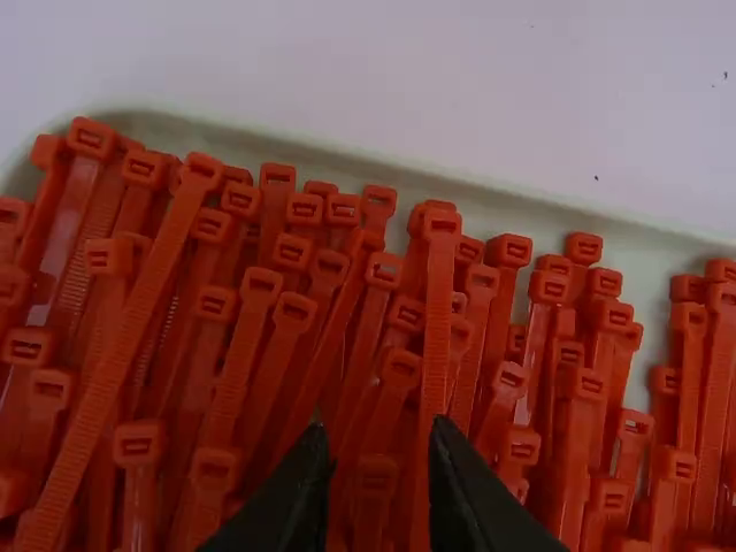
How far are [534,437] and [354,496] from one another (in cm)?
4.4

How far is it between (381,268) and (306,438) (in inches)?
1.81

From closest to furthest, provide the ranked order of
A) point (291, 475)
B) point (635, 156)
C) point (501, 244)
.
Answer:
1. point (291, 475)
2. point (501, 244)
3. point (635, 156)

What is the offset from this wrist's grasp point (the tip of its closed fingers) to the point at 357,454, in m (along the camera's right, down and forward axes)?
(-0.005, 0.006, 0.010)

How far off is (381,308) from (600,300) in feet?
0.194

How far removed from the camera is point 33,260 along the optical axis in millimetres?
102

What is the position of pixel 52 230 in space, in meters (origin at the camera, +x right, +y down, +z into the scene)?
(-0.077, -0.012, 0.105)

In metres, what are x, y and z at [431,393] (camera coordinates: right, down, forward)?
(0.013, 0.027, 0.106)

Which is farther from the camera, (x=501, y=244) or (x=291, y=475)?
(x=501, y=244)

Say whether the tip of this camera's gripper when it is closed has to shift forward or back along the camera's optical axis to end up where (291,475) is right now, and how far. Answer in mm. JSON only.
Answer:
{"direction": "back", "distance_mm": 26}

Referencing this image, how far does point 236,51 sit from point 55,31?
0.158 ft

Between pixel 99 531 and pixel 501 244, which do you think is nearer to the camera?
pixel 99 531

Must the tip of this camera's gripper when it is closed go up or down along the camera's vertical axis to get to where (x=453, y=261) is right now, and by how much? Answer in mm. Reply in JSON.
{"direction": "up", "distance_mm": 39}

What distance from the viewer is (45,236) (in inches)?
4.09

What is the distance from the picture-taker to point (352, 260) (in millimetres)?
113

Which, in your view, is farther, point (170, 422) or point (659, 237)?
point (659, 237)

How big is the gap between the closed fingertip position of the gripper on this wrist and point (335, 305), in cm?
3.4

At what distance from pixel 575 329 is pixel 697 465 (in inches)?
1.86

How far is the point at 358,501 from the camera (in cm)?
10.0

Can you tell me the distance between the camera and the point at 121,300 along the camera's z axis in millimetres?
100

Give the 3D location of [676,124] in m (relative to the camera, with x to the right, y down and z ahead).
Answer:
(0.101, -0.052, 0.149)

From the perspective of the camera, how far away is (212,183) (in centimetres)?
10.9

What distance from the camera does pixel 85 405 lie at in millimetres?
94

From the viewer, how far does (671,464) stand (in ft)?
0.361

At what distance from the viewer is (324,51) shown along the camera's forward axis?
0.134 meters

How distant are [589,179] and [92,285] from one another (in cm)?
14.2

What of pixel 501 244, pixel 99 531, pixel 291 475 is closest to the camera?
pixel 291 475
